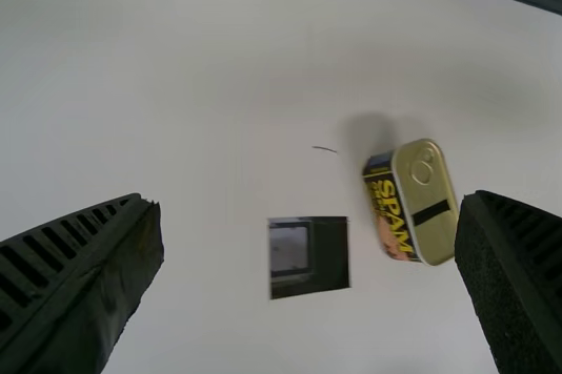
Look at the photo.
2.9 cm of clearance, enough for the tin seen at (413,200)?
(a) Yes (b) No
Answer: (b) No
Give me the depth of the tin seen at (413,200).
(a) 19 cm (b) 32 cm (c) 52 cm
Answer: (b) 32 cm
